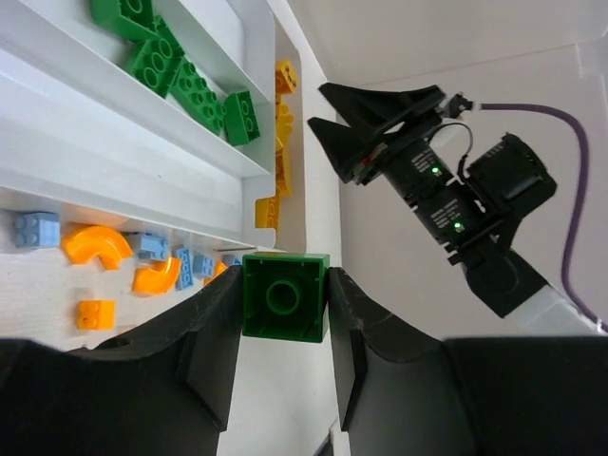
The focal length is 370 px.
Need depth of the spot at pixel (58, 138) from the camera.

about 20cm

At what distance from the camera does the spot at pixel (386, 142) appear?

about 37cm

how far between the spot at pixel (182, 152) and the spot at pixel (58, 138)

about 11cm

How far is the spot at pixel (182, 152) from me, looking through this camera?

about 29cm

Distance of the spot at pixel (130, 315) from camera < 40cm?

yes

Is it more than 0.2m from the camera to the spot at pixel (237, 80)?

yes

